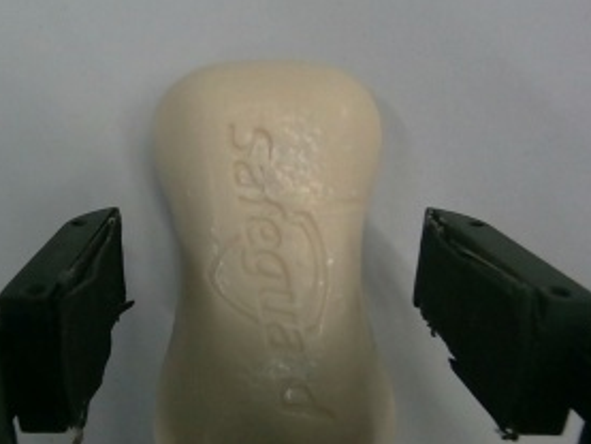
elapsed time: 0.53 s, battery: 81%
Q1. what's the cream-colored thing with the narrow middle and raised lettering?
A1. it's a bar of safeguard soap.

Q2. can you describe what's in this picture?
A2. a cream bar of safeguard soap lies on a plain pale surface between two black gripper fingers.

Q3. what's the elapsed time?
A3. 0.53 s

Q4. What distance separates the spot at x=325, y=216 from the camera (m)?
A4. 0.092 m

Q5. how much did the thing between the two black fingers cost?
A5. can't tell from the photo

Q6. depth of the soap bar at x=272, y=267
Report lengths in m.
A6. 0.087 m

